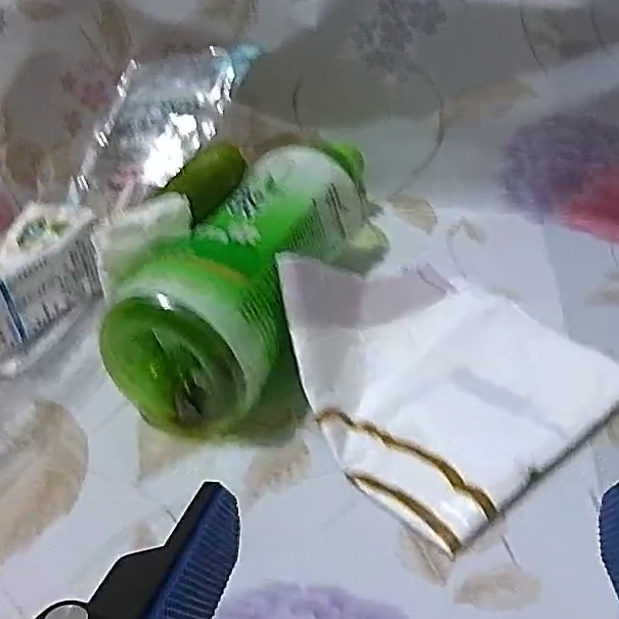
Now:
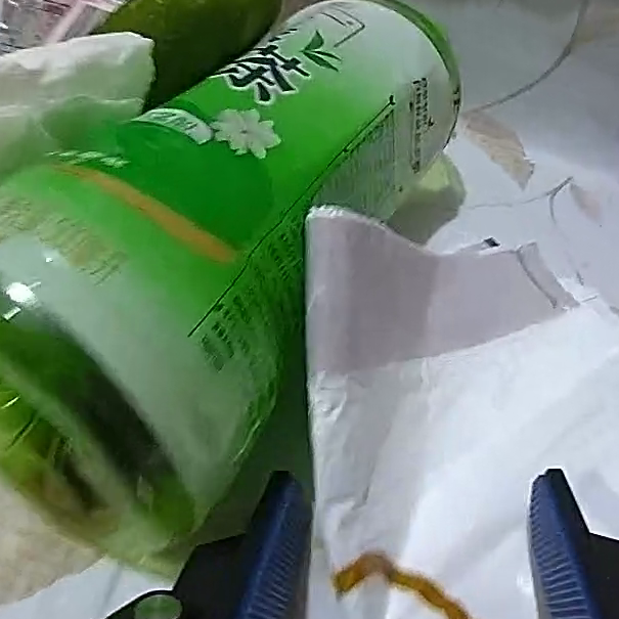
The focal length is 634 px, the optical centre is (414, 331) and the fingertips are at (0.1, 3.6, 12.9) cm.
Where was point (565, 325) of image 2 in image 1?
[448, 303]
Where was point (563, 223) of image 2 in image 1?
[456, 249]
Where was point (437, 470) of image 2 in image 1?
[373, 382]
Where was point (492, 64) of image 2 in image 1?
[394, 160]
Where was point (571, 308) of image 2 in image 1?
[453, 294]
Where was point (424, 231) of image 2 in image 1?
[360, 269]
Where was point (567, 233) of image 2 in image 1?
[457, 254]
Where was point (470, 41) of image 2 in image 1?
[376, 148]
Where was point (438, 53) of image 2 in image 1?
[342, 168]
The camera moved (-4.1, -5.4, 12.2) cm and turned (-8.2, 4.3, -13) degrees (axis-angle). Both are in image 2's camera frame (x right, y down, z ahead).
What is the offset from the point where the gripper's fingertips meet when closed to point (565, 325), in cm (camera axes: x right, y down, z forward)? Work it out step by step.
In image 1: (448, 303)
Lens distortion: small
Corrected for the turn = (448, 303) rotated by (8.2, -4.3, 13) degrees = (417, 215)
Parallax in x = 417 − 565 = -148 px
Pixels from centre = 417 − 414 = 3 px
Depth = (focal length × move right − pixels from centre × move ahead) / parallax = (634 × (-4.1) − 3 × 12.2) / (-148) = (-2599.4 − 36.6) / (-148) = -2636 / (-148) = 17.8 cm
Right of the camera = (x − centre x) × depth / focal length = (565 − 414) × 17.8 / 634 = 4.2 cm
Down from the camera = (y − centre y) × depth / focal length = (325 − 331) × 17.8 / 634 = -0.2 cm
Offset = (right, down, depth) − fingertips = (4.2, -0.2, 17.8) − (0.1, 3.6, 12.9) = (4.1, -3.8, 4.9) cm
Between the fingers? no
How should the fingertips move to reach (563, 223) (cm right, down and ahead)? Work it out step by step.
In image 1: (456, 249)
Lens distortion: small
Corrected for the turn = (456, 249) rotated by (8.2, -4.3, 13) degrees = (437, 162)
Parallax in x = 437 − 563 = -126 px
Pixels from centre = 437 − 414 = 23 px
Depth = (focal length × move right − pixels from centre × move ahead) / parallax = (634 × (-4.1) − 23 × 12.2) / (-126) = (-2599.4 − 280.6) / (-126) = -2880 / (-126) = 22.9 cm
Right of the camera ≈ 5.5 cm
Down from the camera ≈ -4.0 cm
Offset = (right, down, depth) − fingertips = (5.5, -4.0, 22.9) − (0.1, 3.6, 12.9) = (5.4, -7.6, 10.0) cm
Between the fingers? no
